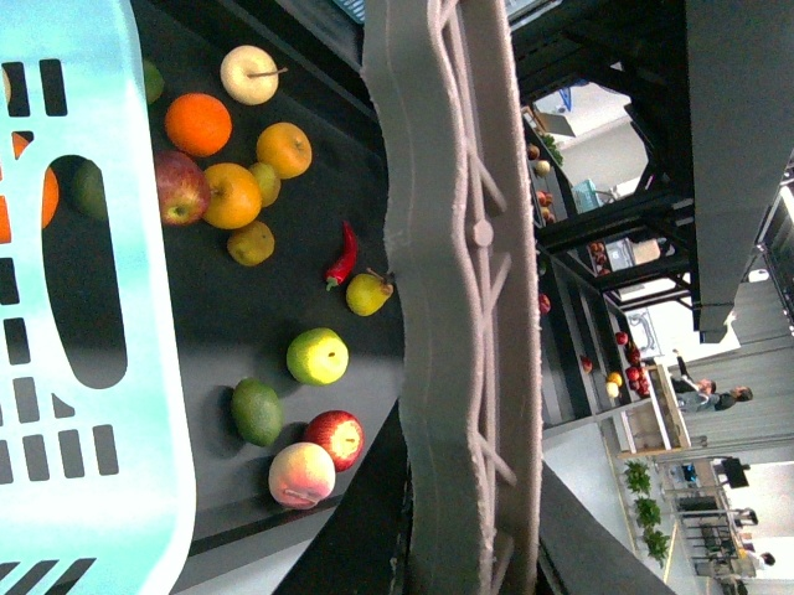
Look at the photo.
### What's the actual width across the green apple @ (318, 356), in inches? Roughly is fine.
3in.

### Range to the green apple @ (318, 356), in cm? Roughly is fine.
62cm.

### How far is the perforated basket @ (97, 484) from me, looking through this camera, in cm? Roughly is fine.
23cm.

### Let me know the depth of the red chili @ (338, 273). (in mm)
754mm.

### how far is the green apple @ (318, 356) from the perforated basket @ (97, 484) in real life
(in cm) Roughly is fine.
39cm.

